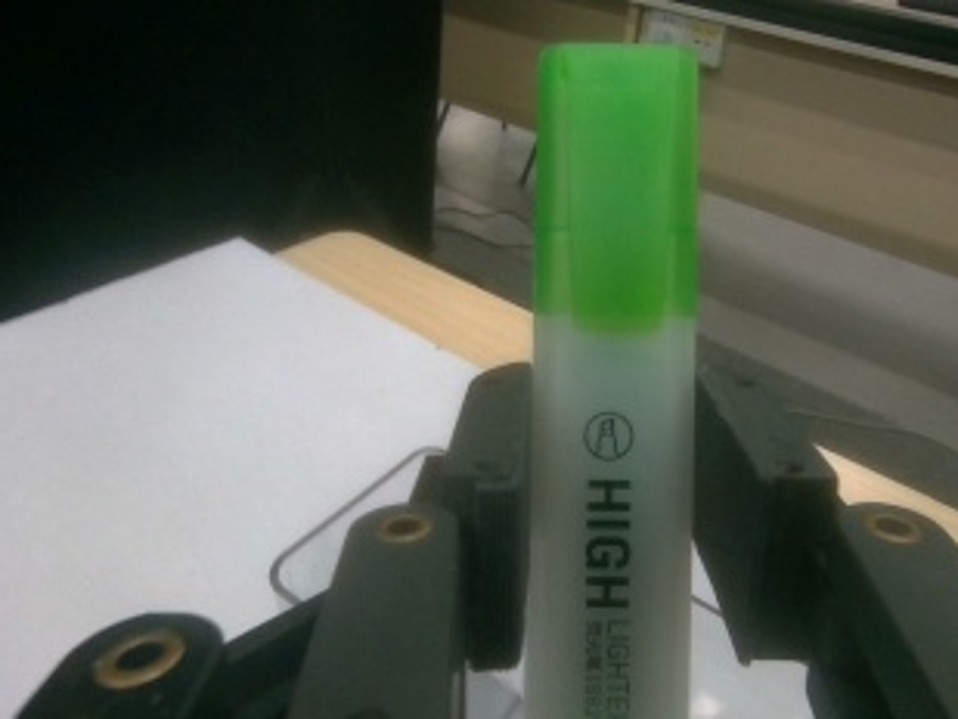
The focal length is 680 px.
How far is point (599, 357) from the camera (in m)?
0.08
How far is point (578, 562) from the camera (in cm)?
8.0
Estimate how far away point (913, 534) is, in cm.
6.5
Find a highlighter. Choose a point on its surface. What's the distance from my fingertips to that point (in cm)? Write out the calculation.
Where the fingertips would meet: pixel (604, 411), depth: about 11.2 cm
Highlighter: pixel (618, 88), depth: about 8.0 cm
Ahead = object depth - fingertip depth = 8.0 - 11.2 = -3.2 cm
Right of the fingertips: about -0.1 cm
Down from the fingertips: about -4.0 cm
Total distance = sqrt(ahead^2 + right^2 + down^2) = sqrt((-3.2)^2 + (-0.1)^2 + (-4.0)^2) = 5.1 cm
